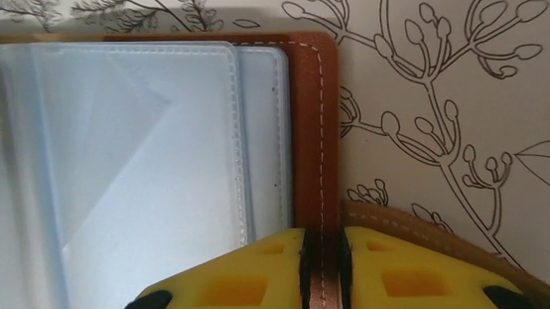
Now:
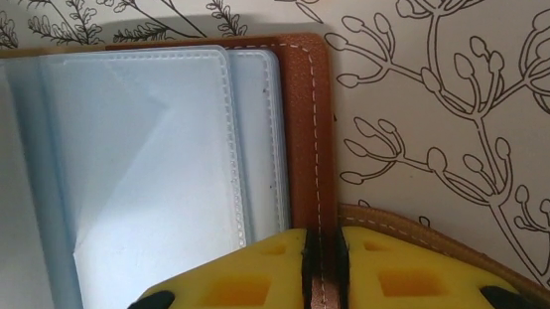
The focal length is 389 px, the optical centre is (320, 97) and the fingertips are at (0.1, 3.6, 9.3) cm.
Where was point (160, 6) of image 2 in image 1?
out of view
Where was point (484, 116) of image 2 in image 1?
[434, 80]
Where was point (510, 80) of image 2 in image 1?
[457, 45]
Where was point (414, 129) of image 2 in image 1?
[369, 94]
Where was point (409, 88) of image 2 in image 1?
[363, 55]
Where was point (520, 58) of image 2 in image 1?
[465, 23]
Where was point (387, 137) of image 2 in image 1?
[343, 103]
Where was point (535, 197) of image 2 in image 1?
[481, 155]
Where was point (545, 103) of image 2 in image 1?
[489, 66]
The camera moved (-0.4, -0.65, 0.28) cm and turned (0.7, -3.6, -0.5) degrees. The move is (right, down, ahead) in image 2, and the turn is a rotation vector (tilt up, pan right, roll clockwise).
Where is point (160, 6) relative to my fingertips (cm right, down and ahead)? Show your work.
Same point in image 1: out of view, so can't triangulate
Depth by eye ≈ 9.9 cm
Right of the camera = (x - centre x) * depth / focal length = (160 - 320) * 9.9 / 389 = -4.1 cm
Down from the camera = (y - centre y) * depth / focal length = (6 - 97) * 9.9 / 389 = -2.3 cm
From the fingertips = (right, down, depth) - fingertips = (-4.1, -2.3, 9.9) - (0.1, 3.6, 9.3) = (-4.2, -5.9, 0.6) cm
Would closing now pinch that exact spot? no
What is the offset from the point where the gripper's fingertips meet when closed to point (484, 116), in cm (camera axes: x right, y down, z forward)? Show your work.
Same point in image 1: (434, 80)
Lens distortion: small
Corrected for the turn = (434, 80) rotated by (-0.7, 3.6, 0.5) degrees = (461, 86)
Shift in y = 86 - 116 = -30 px
Pixels from centre = 86 - 97 = -11 px
Depth = (focal length * move down - pixels from centre * move ahead) / shift = (389 * (-0.65) - (-11) * 0.28) / (-30) = (-252.85 - (-3.08)) / (-30) = -249.77 / (-30) = 8.3 cm
Right of the camera = (x - centre x) * depth / focal length = (484 - 320) * 8.3 / 389 = 3.5 cm
Down from the camera = (y - centre y) * depth / focal length = (116 - 97) * 8.3 / 389 = 0.4 cm
From the fingertips = (right, down, depth) - fingertips = (3.5, 0.4, 8.3) - (0.1, 3.6, 9.3) = (3.4, -3.2, -1.0) cm
Would closing now pinch that exact spot? no
